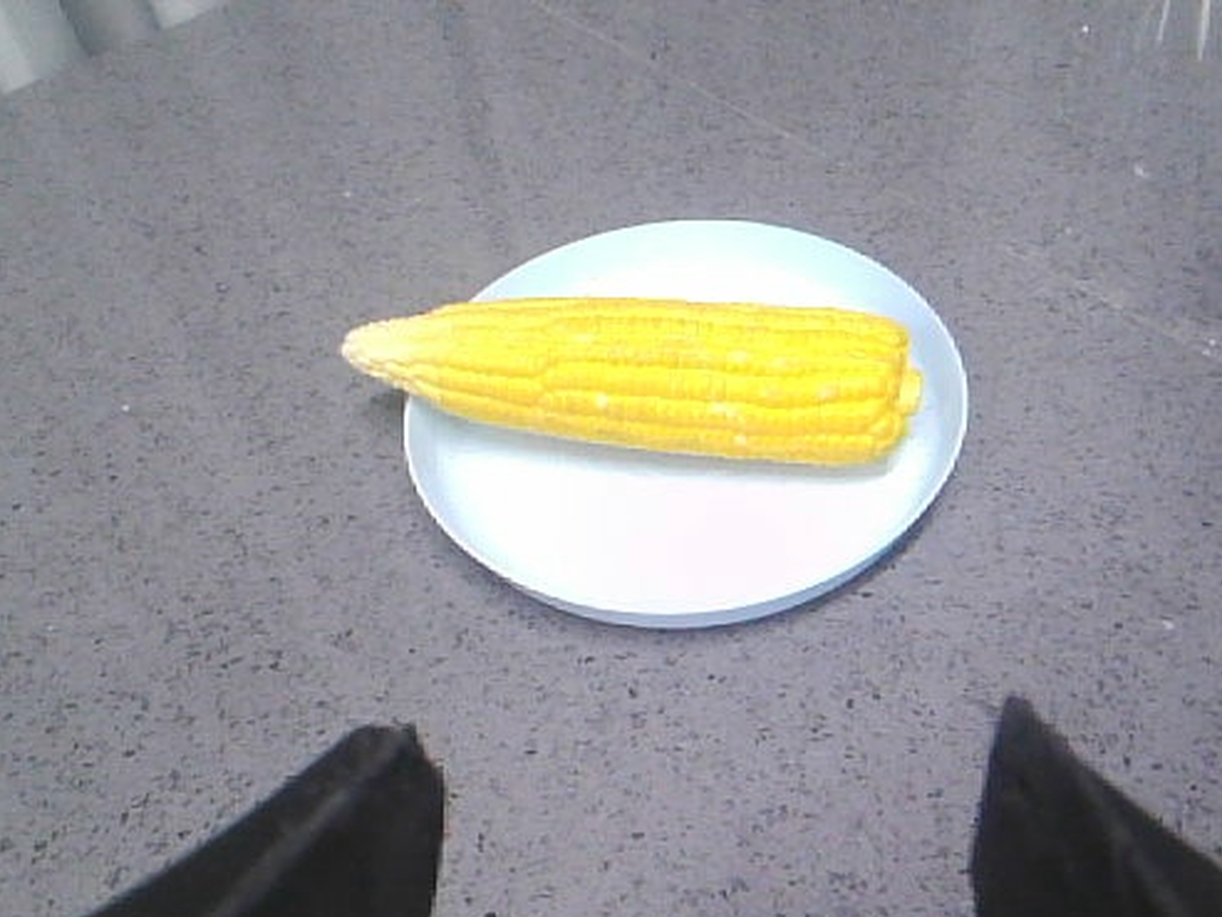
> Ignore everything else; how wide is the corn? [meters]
About 0.046 meters
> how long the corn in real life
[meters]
About 0.184 meters
